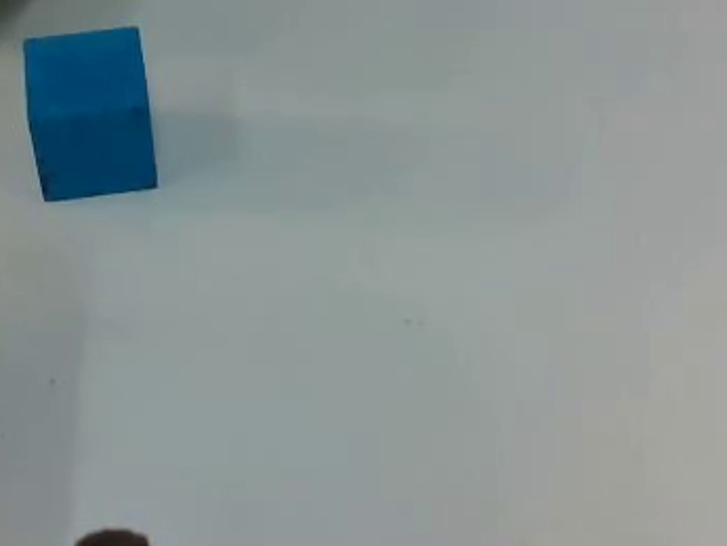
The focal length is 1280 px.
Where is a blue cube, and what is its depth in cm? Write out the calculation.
Pixel: (89, 114)
Edge pixels: (79, 35), (97, 193)
Size in pixels = √((97 − 79)² + (193 − 35)²) = 159 px
Physical size ≈ 6.6 cm
Distance from the camera = focal length × physical size / size in pixels = 1280 × 6.6 / 159 = 53.1 cm
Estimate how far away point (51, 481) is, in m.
0.45
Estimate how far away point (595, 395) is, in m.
0.47
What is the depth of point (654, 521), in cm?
43.2
